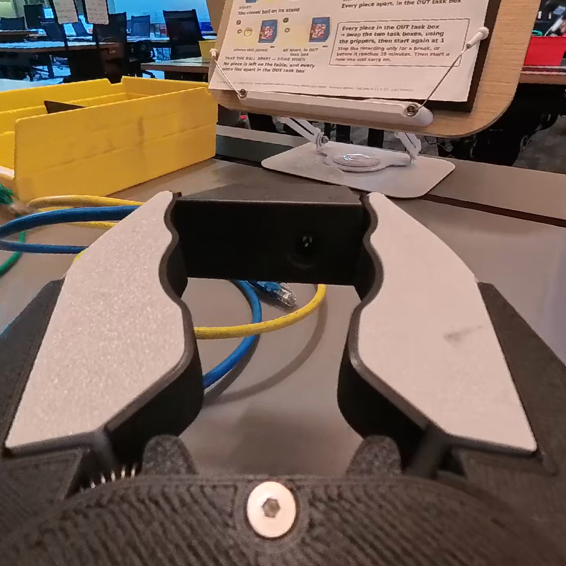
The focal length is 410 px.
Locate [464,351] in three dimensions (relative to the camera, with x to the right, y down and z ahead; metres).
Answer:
(0.033, 0.011, 0.079)

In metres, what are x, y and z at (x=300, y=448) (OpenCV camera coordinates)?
(0.008, 0.072, 0.202)

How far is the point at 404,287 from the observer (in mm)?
91

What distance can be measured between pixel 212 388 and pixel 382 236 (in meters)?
0.156

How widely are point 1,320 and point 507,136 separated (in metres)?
1.890

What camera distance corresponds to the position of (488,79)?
0.343m

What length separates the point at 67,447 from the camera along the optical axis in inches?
2.52

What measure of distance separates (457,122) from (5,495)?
39.8 centimetres

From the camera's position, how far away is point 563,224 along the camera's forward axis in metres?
0.395

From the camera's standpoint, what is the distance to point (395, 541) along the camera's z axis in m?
0.053

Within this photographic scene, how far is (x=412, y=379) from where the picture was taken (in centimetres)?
7.4

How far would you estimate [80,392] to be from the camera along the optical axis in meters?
0.070

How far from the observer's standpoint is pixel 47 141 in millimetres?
369

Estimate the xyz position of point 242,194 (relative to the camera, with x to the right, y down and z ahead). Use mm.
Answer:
(-12, -27, 117)

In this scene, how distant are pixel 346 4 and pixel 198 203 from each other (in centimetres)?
39.7

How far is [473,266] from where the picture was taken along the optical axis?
0.332 metres
